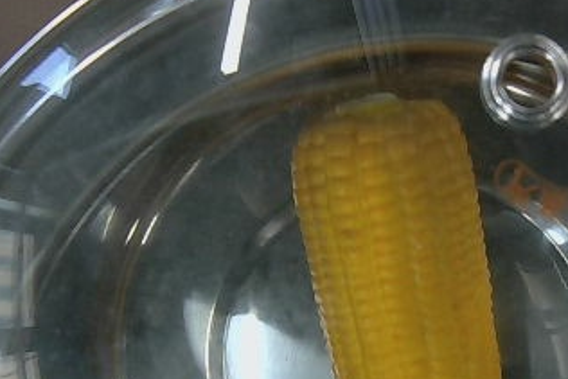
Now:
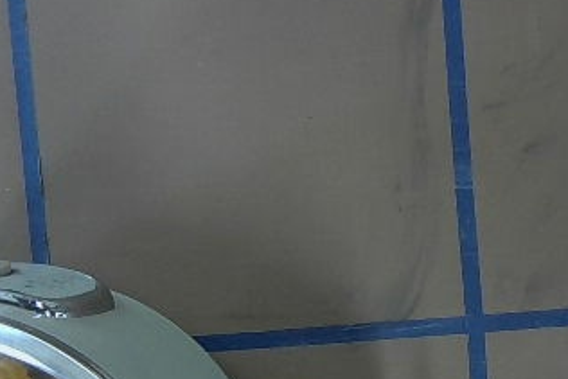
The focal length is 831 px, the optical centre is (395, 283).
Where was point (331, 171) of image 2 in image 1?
out of view
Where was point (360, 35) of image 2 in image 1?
out of view
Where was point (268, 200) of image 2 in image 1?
out of view
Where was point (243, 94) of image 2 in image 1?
out of view
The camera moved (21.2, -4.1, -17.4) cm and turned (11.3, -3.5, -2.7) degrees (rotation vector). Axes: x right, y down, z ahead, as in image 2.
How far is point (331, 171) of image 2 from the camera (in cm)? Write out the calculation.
Match in image 1: out of view, so can't triangulate
Depth ≈ 46.0 cm
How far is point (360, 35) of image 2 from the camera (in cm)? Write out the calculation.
Match in image 1: out of view, so can't triangulate
Depth ≈ 45.3 cm
